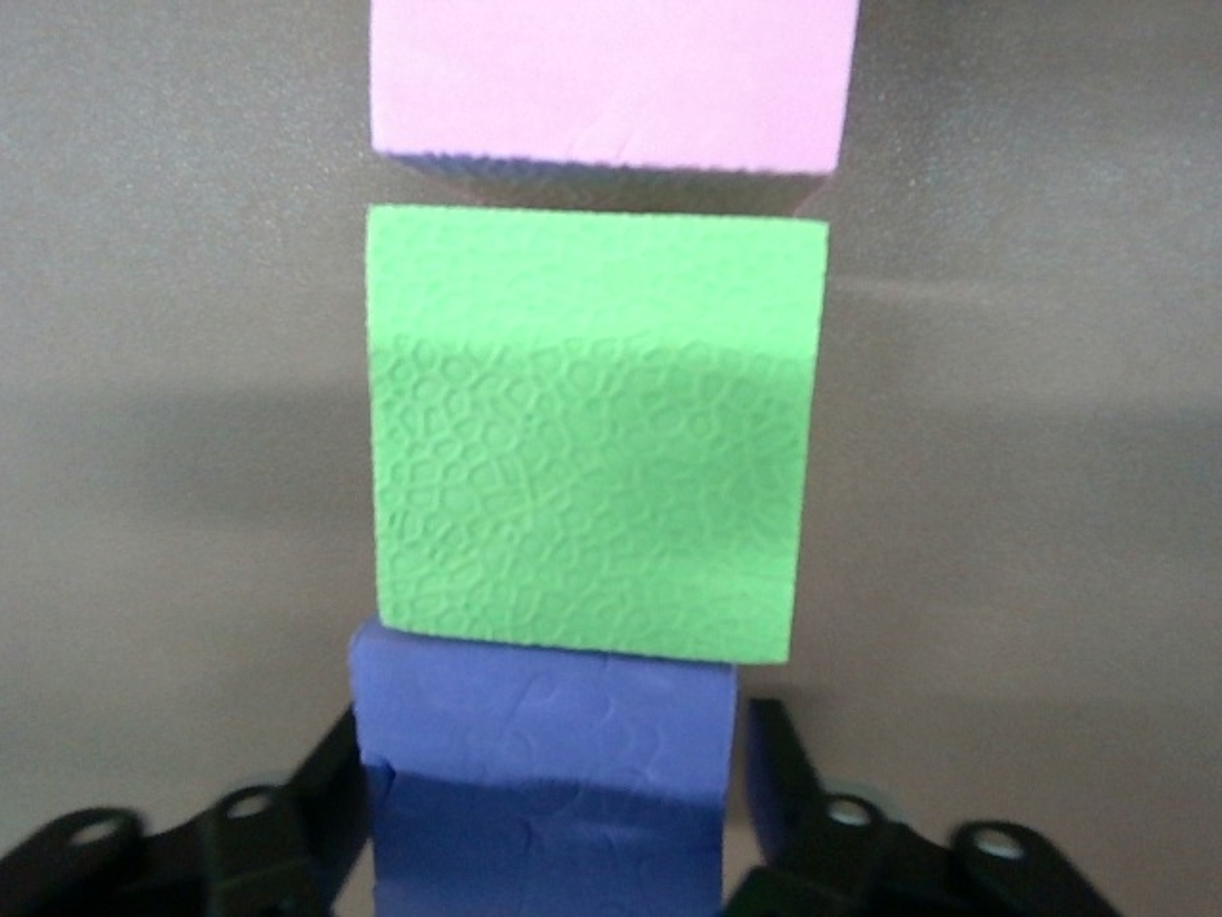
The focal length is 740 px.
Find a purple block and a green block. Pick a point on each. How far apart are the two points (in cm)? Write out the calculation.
Purple block: pixel (545, 767), depth ≈ 11.2 cm
Green block: pixel (594, 430), depth ≈ 10.0 cm
Offset across the image ≈ 5.1 cm
Depth offset = 11.2 - 10.0 = 1.2 cm
Total distance = sqrt(offset across the image^2 + depth offset^2) = sqrt(5.1^2 + 1.2^2) = 5.2 cm
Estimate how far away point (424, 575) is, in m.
0.107
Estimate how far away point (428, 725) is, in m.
0.113
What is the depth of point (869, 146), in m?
0.140
